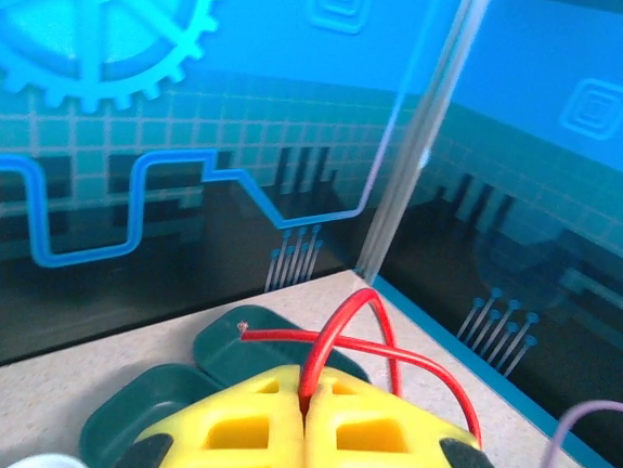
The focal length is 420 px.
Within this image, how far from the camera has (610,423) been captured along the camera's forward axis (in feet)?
2.239

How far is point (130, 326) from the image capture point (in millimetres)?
652

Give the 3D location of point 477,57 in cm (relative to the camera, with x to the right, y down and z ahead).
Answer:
(29.5, -31.4, 75.7)

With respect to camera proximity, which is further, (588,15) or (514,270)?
(514,270)

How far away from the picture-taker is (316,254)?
87.5 cm

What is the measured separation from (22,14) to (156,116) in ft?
0.538

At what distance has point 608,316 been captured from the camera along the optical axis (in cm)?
66.3

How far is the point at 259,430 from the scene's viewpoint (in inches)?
2.77

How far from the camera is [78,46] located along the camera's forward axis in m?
0.422

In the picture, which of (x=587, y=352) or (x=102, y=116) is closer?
(x=102, y=116)

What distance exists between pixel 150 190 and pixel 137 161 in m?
0.045

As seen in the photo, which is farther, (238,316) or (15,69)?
(238,316)

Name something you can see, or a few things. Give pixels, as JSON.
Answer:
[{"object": "red cable", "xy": [357, 345]}]

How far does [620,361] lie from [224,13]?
0.760 meters

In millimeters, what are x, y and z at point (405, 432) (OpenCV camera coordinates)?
(15, 32, 67)

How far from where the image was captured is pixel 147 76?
48.2cm

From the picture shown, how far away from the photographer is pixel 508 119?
734 mm

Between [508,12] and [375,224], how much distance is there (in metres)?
0.463
